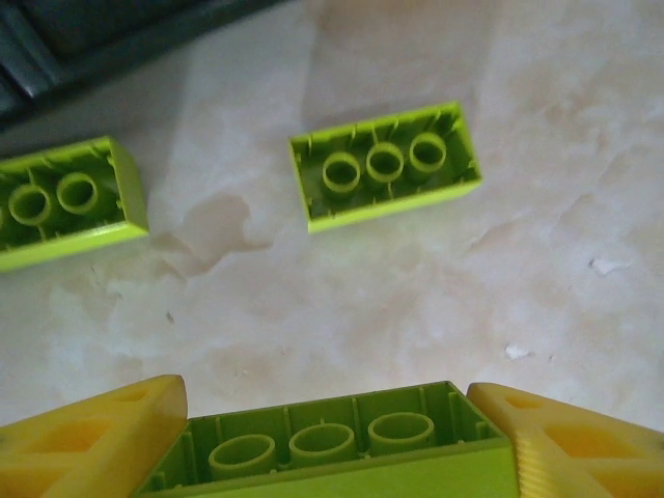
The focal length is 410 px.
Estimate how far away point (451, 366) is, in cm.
15.7
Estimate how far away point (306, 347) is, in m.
0.155
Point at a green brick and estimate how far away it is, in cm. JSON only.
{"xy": [418, 441], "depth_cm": 7.2}
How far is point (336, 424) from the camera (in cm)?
8.1
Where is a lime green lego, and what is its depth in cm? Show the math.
Pixel: (363, 170)
Edges: (299, 185), (470, 144)
Size in the image = √((470 - 299)² + (185 - 144)²) = 176 px
True size ≈ 6.4 cm
Depth = focal length · true size / size in the image = 410 · 6.4 / 176 = 14.9 cm
